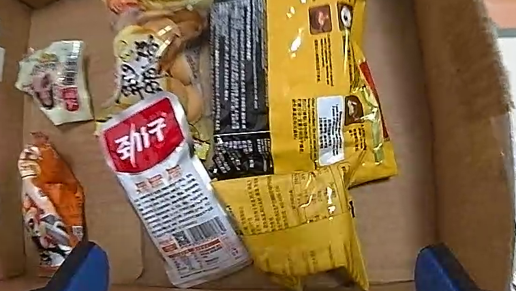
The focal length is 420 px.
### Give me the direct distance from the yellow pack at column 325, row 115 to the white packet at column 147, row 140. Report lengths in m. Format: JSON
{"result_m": 0.117}

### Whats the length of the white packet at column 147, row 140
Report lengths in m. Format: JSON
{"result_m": 0.131}

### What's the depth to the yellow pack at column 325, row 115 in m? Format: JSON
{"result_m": 0.241}

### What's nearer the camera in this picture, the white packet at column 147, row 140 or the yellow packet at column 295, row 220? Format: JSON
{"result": "yellow packet"}

